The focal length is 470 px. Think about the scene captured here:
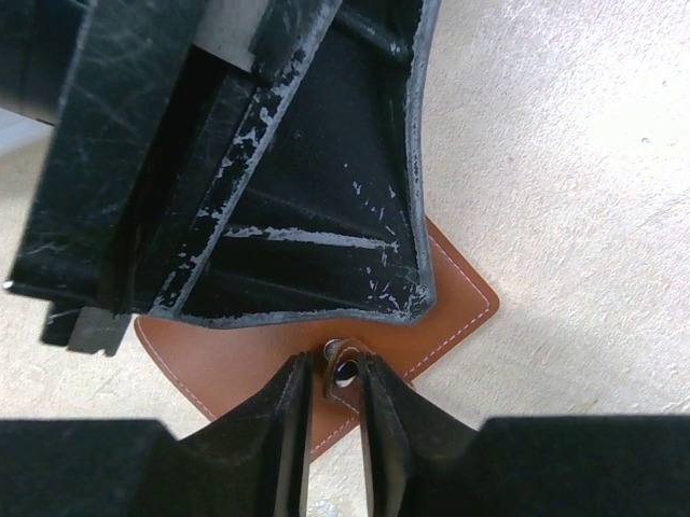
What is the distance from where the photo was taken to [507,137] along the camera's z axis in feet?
0.50

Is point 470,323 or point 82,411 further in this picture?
point 82,411

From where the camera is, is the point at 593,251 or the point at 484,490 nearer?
the point at 484,490

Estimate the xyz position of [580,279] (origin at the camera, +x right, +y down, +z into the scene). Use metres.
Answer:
(0.080, 0.007, 0.159)

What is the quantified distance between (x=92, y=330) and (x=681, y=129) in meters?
0.17

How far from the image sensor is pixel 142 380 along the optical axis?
18.4 centimetres

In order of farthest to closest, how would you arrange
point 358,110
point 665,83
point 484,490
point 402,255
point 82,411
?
1. point 82,411
2. point 665,83
3. point 402,255
4. point 358,110
5. point 484,490

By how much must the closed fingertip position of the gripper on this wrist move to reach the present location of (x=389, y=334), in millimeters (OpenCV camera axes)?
(18, -2, 17)

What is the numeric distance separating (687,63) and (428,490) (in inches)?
6.28

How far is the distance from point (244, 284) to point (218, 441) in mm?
38

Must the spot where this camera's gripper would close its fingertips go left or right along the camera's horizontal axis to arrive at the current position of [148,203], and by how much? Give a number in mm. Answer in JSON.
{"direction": "left", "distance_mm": 30}

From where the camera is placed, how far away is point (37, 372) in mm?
188

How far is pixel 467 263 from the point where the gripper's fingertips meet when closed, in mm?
53

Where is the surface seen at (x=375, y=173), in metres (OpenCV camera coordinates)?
(0.007, -0.018, 0.101)

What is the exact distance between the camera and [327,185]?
99 millimetres

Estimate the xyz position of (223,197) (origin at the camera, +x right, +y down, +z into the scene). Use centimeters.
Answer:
(-1.9, -1.0, 7.5)

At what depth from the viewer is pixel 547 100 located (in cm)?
15.0

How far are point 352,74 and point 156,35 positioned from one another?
0.04 metres

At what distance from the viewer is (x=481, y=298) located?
16.0 cm

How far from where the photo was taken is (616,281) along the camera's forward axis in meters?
0.16

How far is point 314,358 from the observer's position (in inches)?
6.53

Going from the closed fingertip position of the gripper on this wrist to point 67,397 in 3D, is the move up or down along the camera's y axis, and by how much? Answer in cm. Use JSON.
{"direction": "down", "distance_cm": 2.9}

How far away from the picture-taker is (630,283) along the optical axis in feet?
0.52

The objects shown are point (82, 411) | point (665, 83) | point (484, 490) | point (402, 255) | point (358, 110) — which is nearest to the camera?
point (484, 490)

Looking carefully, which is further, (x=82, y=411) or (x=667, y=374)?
(x=82, y=411)
